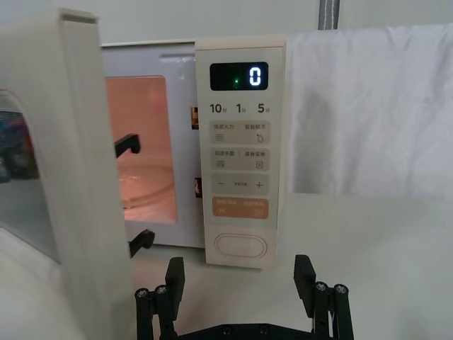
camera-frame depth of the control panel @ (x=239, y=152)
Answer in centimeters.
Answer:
The camera is 27.2 centimeters from the control panel @ (x=239, y=152).
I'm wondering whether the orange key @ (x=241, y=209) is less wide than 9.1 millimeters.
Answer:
No
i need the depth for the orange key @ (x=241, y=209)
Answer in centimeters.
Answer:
Somewhere near 29.1 centimeters.
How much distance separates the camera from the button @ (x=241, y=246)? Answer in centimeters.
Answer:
Roughly 30.7 centimeters.
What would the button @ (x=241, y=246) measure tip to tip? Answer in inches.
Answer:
2.2 inches.
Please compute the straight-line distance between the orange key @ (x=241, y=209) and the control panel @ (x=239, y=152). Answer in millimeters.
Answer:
That's roughly 61 millimeters.
